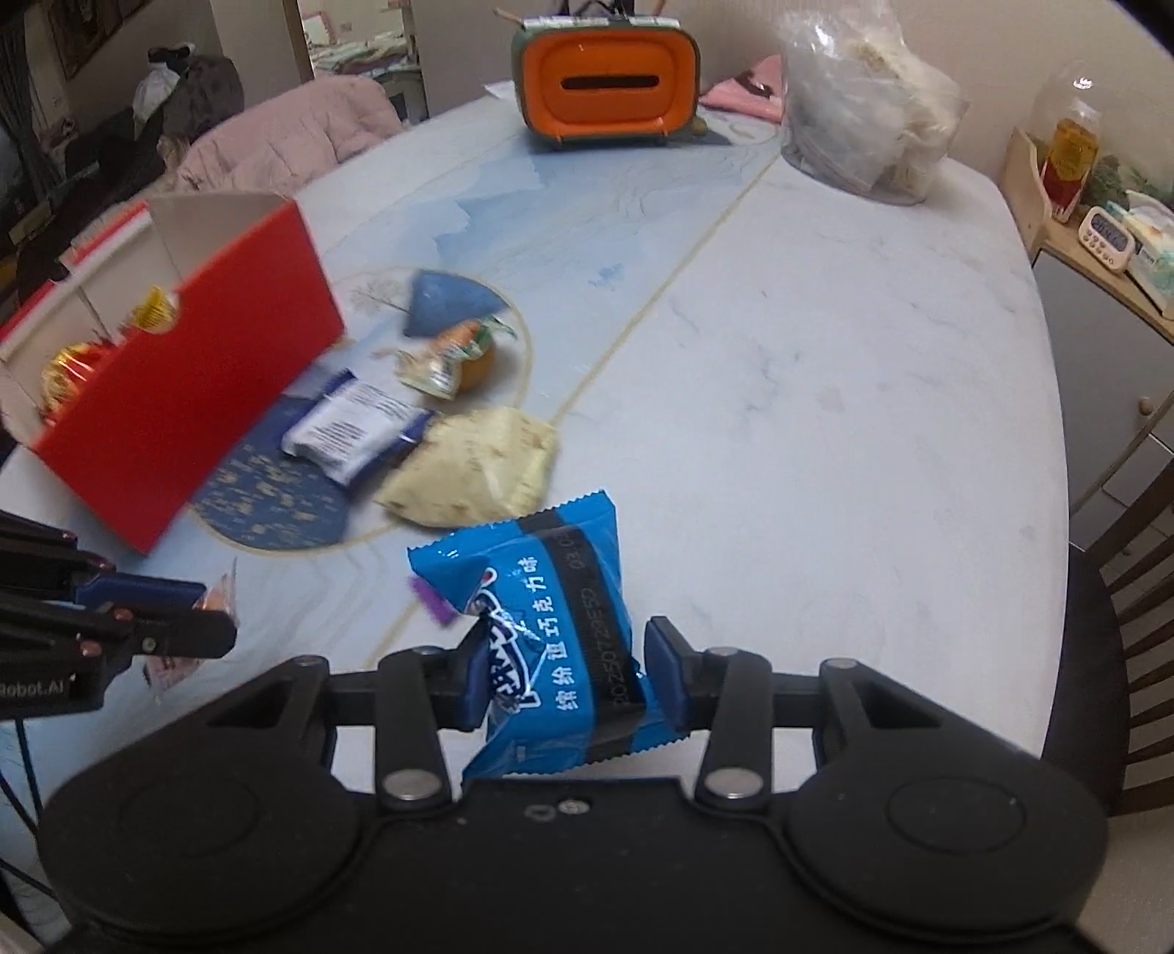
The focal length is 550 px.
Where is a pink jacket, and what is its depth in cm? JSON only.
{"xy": [307, 130], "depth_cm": 81.7}
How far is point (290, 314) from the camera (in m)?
0.291
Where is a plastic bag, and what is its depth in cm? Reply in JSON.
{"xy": [870, 117], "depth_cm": 37.8}
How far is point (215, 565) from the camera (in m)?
0.247
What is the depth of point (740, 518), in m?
0.250
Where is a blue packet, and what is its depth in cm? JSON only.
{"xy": [572, 697], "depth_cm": 12.0}
